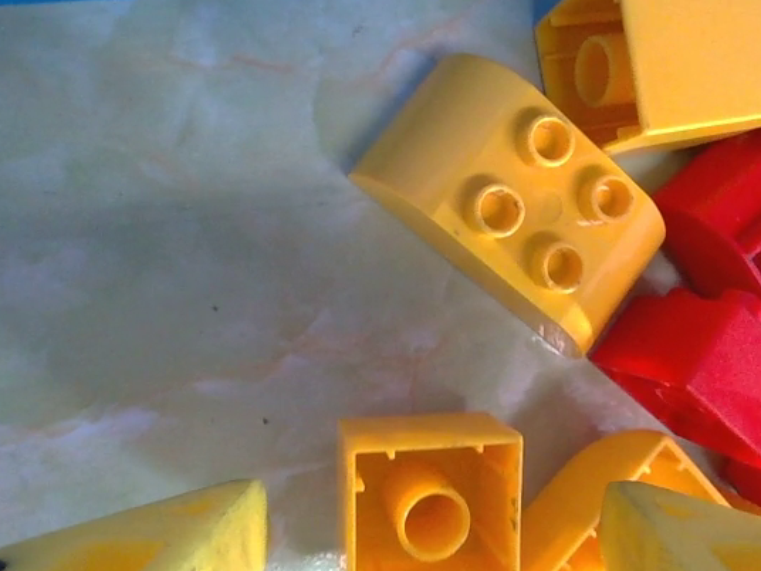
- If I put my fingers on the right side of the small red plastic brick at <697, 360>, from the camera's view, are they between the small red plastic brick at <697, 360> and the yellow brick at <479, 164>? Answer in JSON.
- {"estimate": "no"}
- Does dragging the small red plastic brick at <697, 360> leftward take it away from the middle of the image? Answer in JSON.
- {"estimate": "no"}
